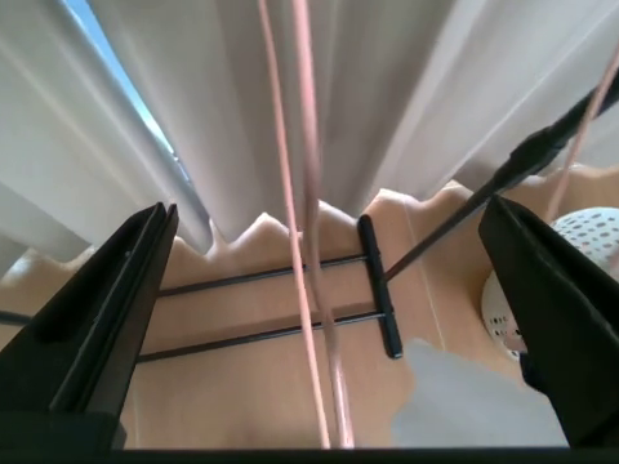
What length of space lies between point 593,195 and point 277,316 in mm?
1016

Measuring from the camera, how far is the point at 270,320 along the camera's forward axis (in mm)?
1148

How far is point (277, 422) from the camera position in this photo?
3.526ft

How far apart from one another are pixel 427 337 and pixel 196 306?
0.634 m

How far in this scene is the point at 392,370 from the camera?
1.112 metres

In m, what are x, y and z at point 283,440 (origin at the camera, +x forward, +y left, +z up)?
(1.059, 0.068, -0.531)

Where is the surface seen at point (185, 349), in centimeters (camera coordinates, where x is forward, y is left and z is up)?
(110.4, 33.2, -31.5)

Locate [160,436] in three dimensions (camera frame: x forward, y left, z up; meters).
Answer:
(1.052, 0.381, -0.524)

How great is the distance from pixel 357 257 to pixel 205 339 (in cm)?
47.8

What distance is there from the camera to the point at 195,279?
1.167 meters

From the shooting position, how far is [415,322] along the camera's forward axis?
114.6 cm

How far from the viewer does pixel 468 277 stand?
1.197m

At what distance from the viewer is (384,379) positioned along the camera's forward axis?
43.49 inches

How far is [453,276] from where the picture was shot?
119.6 centimetres

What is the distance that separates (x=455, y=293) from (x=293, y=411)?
1.797 feet

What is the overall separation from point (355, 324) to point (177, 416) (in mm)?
524

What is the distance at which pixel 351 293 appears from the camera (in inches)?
46.38

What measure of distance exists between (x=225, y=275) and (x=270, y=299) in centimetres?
14.5
